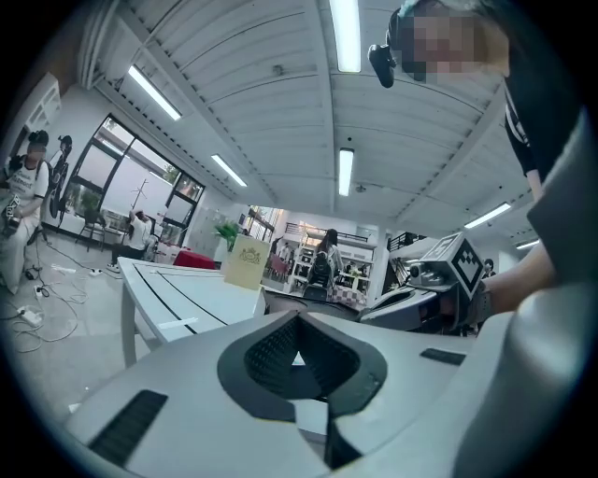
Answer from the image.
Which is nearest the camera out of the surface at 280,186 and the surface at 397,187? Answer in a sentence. The surface at 397,187 is nearer the lens.
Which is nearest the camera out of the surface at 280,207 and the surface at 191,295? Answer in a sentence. The surface at 191,295 is nearer the lens.
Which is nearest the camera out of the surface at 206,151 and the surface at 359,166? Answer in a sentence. The surface at 359,166 is nearer the lens.
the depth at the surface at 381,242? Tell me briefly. 3.73m.
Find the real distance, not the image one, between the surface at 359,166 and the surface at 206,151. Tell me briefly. 3.68m or so.
